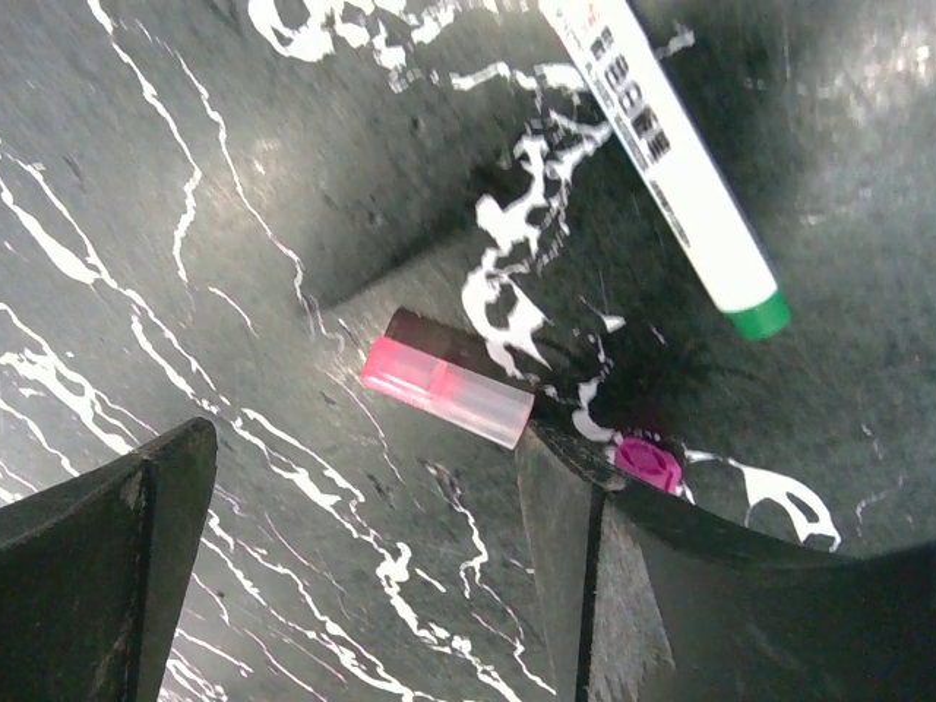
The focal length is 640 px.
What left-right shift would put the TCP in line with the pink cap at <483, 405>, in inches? right: 1.1 in
